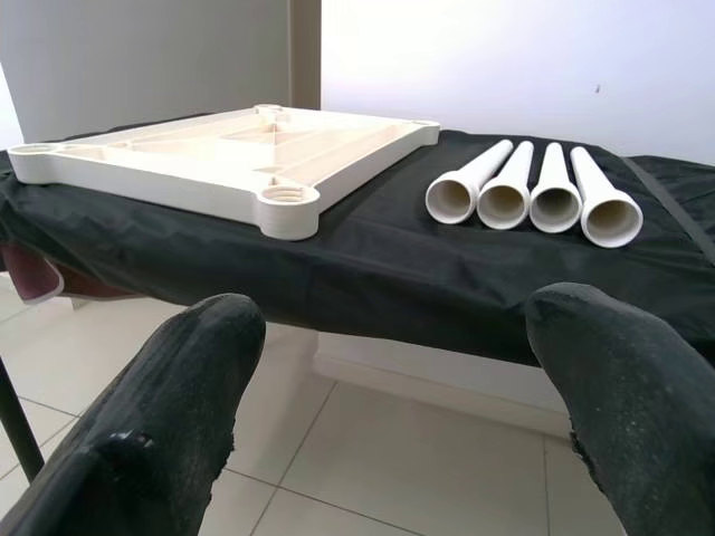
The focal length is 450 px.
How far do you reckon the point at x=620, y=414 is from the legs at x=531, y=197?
Looks like 345 millimetres.

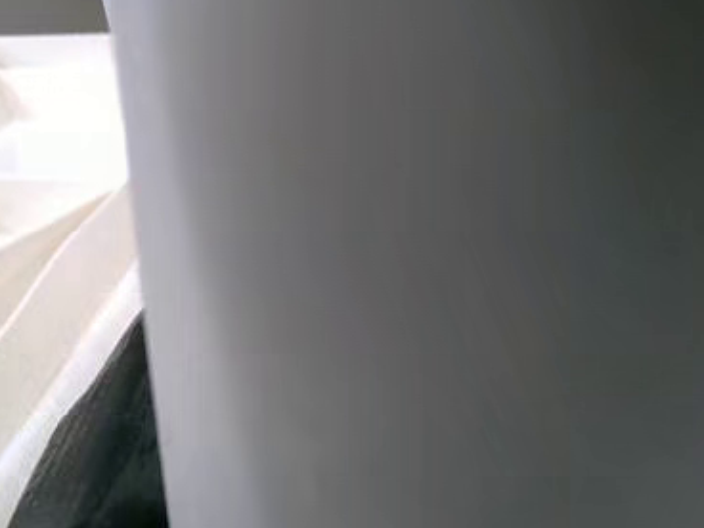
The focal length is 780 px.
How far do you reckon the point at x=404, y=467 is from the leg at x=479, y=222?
Looks like 20 millimetres.

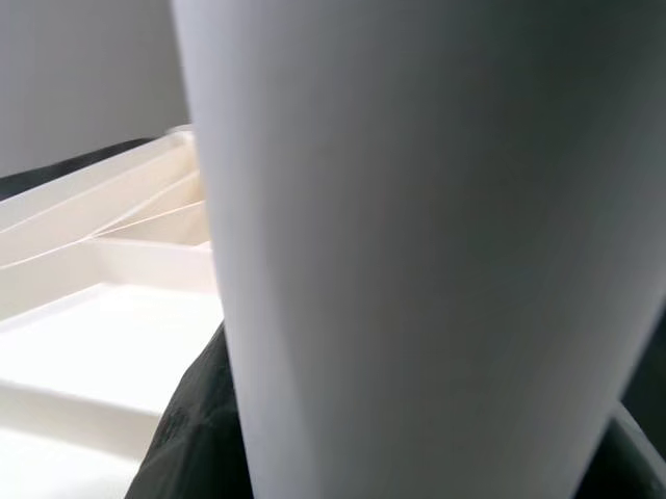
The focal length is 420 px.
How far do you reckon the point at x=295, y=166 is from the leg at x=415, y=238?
Looks like 16 millimetres.

